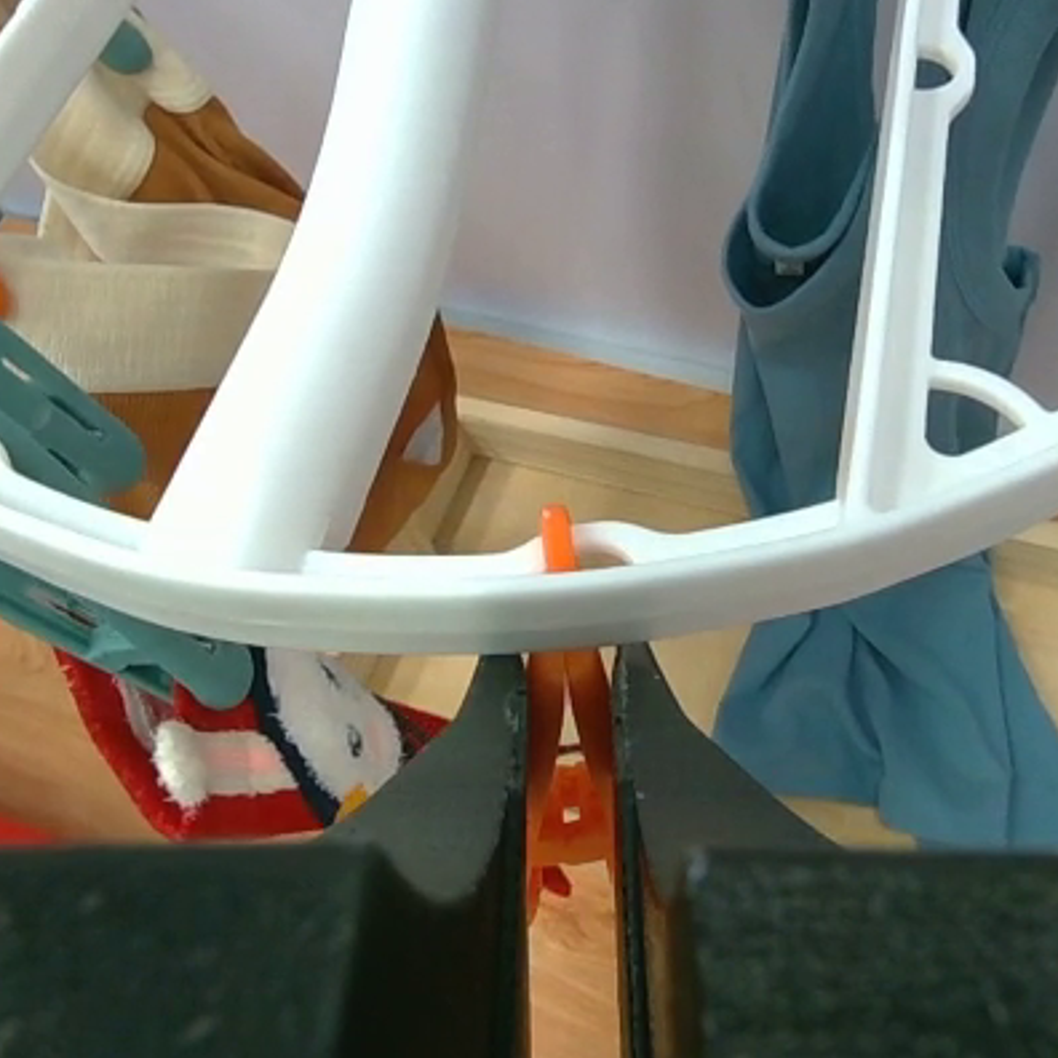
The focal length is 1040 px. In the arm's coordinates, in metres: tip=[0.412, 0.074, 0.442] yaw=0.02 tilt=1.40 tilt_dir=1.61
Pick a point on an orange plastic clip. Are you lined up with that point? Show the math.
Orange plastic clip: pixel (567, 671)
Going straight down, the gripper lands at: (582, 660)
Offset right in the image ≈ 0.002 m
Offset up in the image ≈ -0.011 m
Image right, in the arm's axes = (cos(yaw), sin(yaw)) = (cos(0.02), sin(0.02)) = (1.000, 0.020)
Image up, in the arm's axes = (-sin(yaw), cos(yaw)) = (-0.020, 1.000)
Move = offset right × image right + offset up × image up = 0.002 × (1.000, 0.020) + (-0.011) × (-0.020, 1.000) = (0.002, -0.011) m
New position = tip + move = (0.412, 0.074) + (0.002, -0.011) = (0.414, 0.063) m
Distance to move = √(0.002² + (-0.011)²) = 0.011 m
Lined up (within 0.02 m)? 0.011 < 0.02, so yes
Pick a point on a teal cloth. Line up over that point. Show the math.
Teal cloth: pixel (888, 698)
Going straight down, the gripper lands at: (582, 660)
Offset right in the image ≈ 0.100 m
Offset up in the image ≈ 0.137 m, after correcting for the viewing angle (in raw pixels, the point is below the landing spot)
Image right, in the arm's axes = (cos(yaw), sin(yaw)) = (cos(0.02), sin(0.02)) = (1.000, 0.020)
Image up, in the arm's axes = (-sin(yaw), cos(yaw)) = (-0.020, 1.000)
Move = offset right × image right + offset up × image up = 0.100 × (1.000, 0.020) + 0.137 × (-0.020, 1.000) = (0.097, 0.139) m
New position = tip + move = (0.412, 0.074) + (0.097, 0.139) = (0.509, 0.213) m
Distance to move = √(0.097² + 0.139²) = 0.169 m
Lined up to begin with (within 0.02 m)? 0.169 ≥ 0.02, so no
